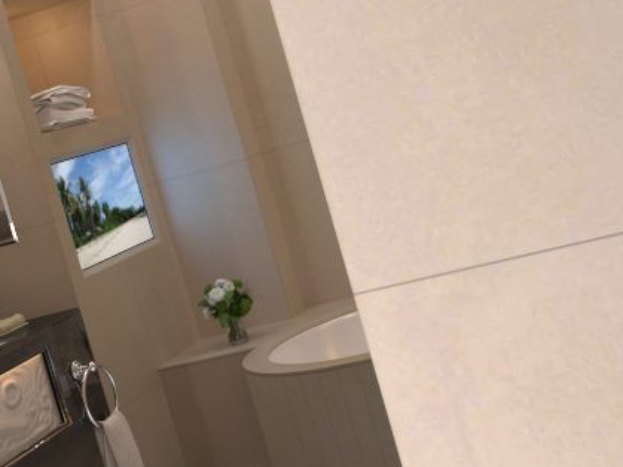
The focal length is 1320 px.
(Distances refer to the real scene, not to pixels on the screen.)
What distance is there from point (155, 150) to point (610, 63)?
4.06 meters

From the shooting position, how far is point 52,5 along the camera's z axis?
4.70 m

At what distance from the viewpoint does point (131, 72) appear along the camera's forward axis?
15.8 feet

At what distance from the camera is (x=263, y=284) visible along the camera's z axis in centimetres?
480

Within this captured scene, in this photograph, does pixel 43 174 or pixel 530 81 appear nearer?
pixel 530 81

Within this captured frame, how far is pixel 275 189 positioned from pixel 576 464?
4.00 meters

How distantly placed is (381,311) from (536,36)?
0.72 feet

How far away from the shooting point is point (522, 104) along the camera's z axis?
0.87 metres

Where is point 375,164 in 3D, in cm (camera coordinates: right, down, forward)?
(4, -5, 91)

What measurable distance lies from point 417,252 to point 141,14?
3.98m

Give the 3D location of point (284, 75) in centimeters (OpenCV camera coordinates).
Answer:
(-10, -58, 478)

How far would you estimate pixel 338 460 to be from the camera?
3.86 meters

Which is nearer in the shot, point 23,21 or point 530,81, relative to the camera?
point 530,81

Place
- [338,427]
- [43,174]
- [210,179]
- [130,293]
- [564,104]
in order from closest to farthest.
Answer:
[564,104] → [338,427] → [43,174] → [130,293] → [210,179]

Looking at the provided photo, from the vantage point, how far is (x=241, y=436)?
451cm

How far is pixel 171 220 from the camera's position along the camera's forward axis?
4.86 m

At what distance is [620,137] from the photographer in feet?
2.80

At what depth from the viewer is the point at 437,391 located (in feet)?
3.04

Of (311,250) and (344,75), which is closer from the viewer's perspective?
(344,75)

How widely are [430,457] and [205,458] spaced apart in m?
3.71

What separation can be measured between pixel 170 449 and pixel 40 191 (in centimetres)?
101

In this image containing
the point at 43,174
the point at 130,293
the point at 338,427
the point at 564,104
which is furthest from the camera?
the point at 130,293

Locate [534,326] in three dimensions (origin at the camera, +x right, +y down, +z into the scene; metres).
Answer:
(0.15, 0.06, 0.90)
